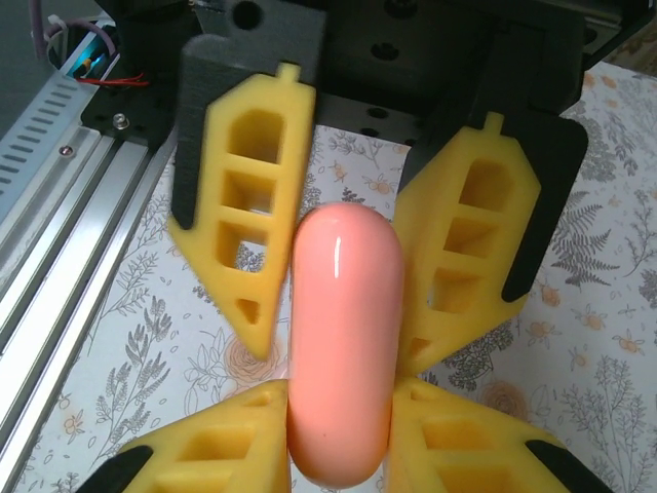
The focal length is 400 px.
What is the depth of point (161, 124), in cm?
35.5
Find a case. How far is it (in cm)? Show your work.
Pixel: (344, 298)
Edges: (290, 344), (397, 347)
Apparent span = √((397 − 290)² + (347 − 344)²) = 107 px
True span ≈ 2.1 cm
Depth = focal length × true span / apparent span = 400 × 2.1 / 107 = 7.9 cm
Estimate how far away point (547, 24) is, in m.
0.079
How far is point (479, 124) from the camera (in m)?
0.080
